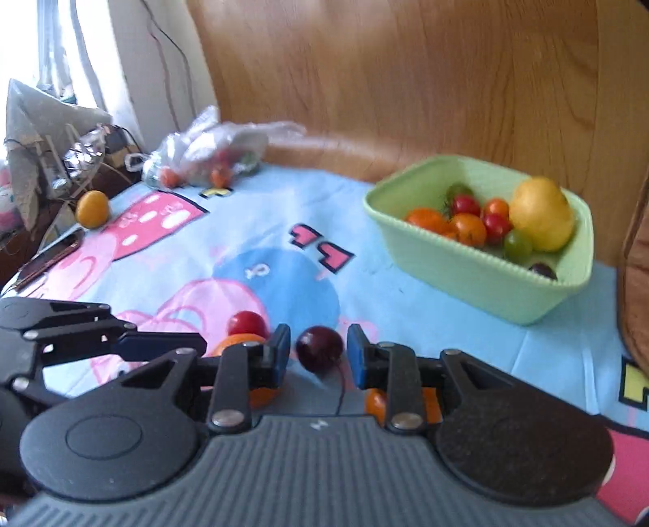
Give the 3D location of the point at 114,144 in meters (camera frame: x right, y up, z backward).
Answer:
(-0.493, 0.279, -0.578)

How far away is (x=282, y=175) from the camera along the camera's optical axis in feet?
1.36

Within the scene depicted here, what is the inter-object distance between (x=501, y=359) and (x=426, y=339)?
0.167ft

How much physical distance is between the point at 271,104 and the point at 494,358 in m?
0.50

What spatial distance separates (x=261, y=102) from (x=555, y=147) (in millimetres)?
470

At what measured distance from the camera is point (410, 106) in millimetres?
309

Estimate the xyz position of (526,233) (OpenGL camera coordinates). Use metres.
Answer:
(0.174, 0.022, -0.207)

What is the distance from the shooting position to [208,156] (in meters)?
0.41

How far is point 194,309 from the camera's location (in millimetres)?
226

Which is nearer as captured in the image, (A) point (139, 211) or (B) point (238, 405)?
(B) point (238, 405)

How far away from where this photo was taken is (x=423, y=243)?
0.601 feet

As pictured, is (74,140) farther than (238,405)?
Yes

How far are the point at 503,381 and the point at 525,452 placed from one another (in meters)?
0.03

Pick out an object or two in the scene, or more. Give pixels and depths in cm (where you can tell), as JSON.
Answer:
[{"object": "green bowl", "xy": [466, 276], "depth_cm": 17.3}, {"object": "clear plastic bag", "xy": [211, 150]}, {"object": "yellow-orange fruit", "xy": [92, 208], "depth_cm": 39.0}, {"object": "dark red cherry", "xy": [320, 349], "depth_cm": 14.6}, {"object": "lemon", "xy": [541, 213], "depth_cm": 19.3}]

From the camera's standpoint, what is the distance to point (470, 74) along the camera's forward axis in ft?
0.77

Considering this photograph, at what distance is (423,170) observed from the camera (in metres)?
0.27

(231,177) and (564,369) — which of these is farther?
(231,177)

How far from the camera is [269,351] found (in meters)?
0.10
